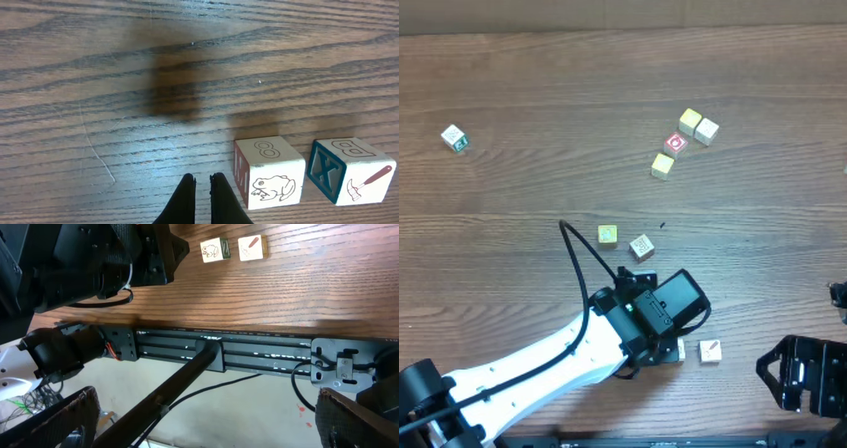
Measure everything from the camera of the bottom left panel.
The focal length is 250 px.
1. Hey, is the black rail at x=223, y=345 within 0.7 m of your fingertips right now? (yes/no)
Yes.
